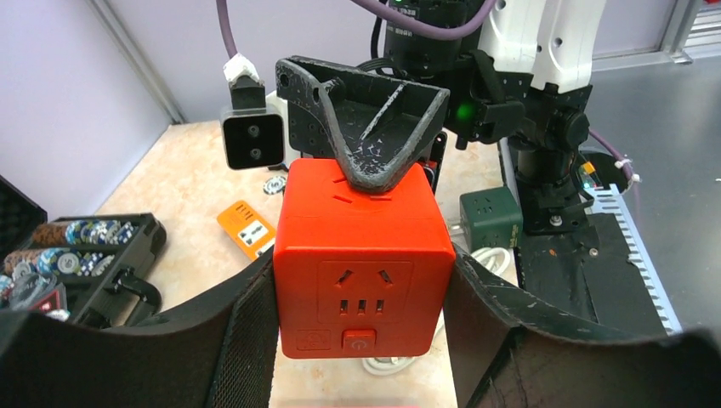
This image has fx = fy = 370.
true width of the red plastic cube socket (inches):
2
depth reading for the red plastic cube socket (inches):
5
